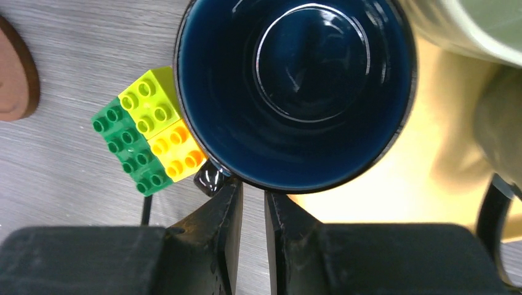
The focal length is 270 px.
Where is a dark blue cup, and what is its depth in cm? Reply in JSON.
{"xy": [296, 67], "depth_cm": 16.1}
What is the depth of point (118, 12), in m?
0.200
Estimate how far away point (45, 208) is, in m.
0.335
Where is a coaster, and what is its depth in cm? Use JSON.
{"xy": [18, 74], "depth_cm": 24.2}
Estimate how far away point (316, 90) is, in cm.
16.2
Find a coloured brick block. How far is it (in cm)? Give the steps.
Position in the image: (147, 99)
Endpoints: (140, 77), (171, 124)
Size in pixels = sqrt((171 - 140)^2 + (124 - 77)^2) = 56 px
Actual size ≈ 3.2 cm
Depth = focal length * actual size / size in pixels = 270 * 3.2 / 56 = 15.4 cm
